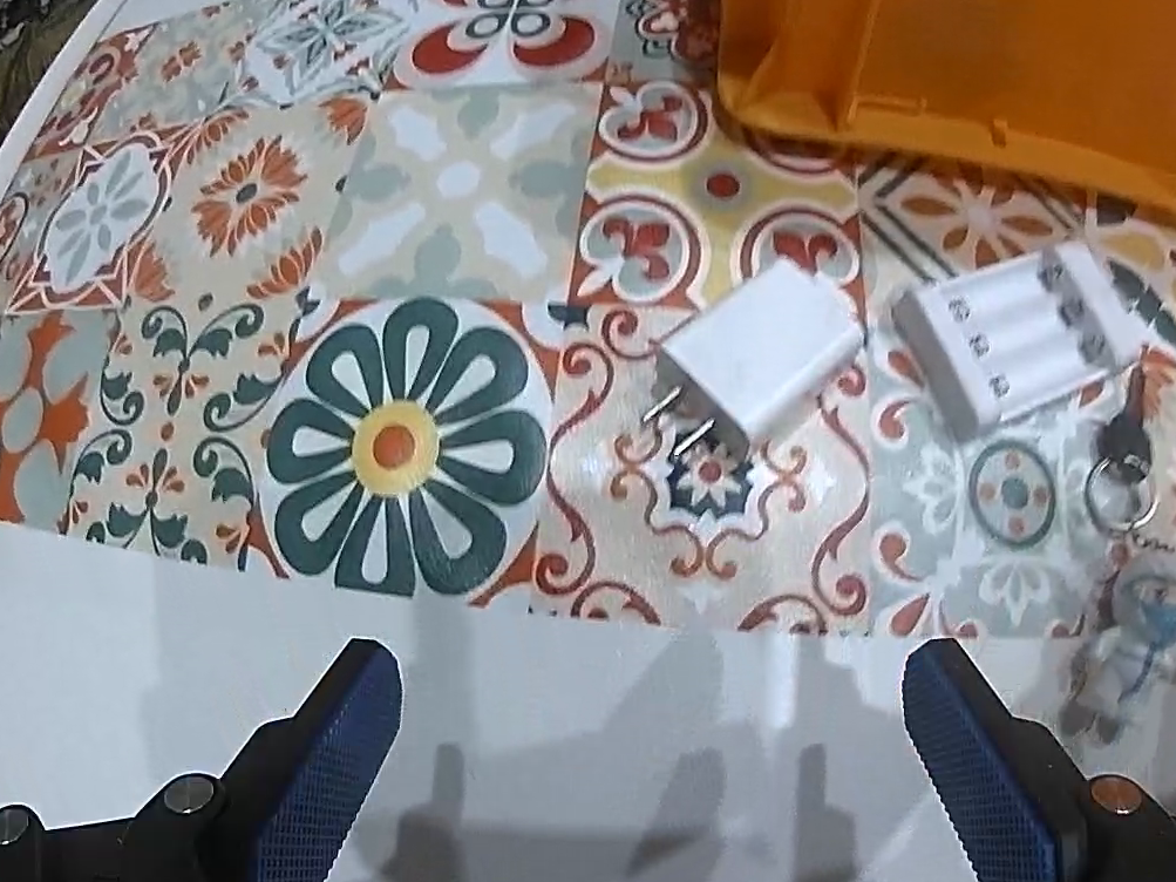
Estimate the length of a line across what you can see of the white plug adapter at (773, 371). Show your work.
Physical size: about 3.8 cm
Edges: (721, 299), (803, 413)
Size in pixels = sqrt((803 - 721)^2 + (413 - 299)^2) = 140 px
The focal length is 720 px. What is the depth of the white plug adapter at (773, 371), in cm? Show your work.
Distance = focal length * physical size / size in pixels = 720 * 3.8 / 140 = 19.5 cm
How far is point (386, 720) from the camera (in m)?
0.106
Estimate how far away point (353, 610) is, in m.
0.191
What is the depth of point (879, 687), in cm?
18.2
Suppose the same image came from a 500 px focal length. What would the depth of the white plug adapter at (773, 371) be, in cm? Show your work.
Distance = focal length * physical size / size in pixels = 500 * 3.8 / 140 = 13.6 cm
